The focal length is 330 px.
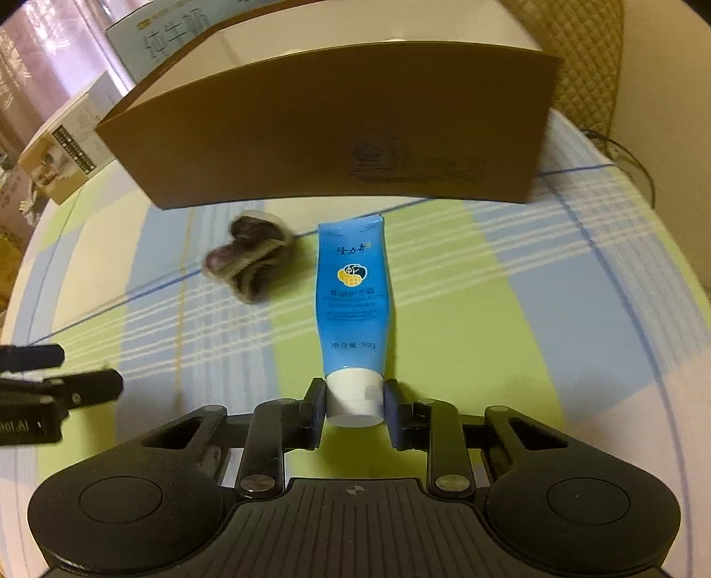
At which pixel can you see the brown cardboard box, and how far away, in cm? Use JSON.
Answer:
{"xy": [329, 134], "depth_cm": 19.2}

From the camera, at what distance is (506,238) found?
20.3 centimetres

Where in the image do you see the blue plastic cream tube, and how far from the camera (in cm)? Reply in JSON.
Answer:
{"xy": [356, 307], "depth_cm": 17.9}

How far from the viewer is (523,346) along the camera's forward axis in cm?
16.9

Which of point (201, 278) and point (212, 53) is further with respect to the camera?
point (212, 53)

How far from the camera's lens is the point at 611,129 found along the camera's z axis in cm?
57.6

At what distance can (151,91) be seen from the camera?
0.780ft

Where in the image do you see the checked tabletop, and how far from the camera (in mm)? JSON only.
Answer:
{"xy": [511, 311], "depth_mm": 180}

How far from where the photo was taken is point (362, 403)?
5.15 inches

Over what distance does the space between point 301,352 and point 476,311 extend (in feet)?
0.349

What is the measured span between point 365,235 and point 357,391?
0.388 ft

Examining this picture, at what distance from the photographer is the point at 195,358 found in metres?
0.209

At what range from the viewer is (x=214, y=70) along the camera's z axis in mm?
319

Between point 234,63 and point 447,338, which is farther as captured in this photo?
point 234,63

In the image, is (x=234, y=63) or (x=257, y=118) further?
(x=234, y=63)

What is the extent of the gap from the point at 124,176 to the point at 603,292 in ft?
1.813

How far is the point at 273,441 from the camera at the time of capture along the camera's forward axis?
7.4 cm

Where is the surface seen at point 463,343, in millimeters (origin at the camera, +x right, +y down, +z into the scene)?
(61, 20, 179)

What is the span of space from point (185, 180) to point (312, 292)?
0.162 meters

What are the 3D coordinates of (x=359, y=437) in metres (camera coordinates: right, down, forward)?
(0.002, 0.069, 0.166)
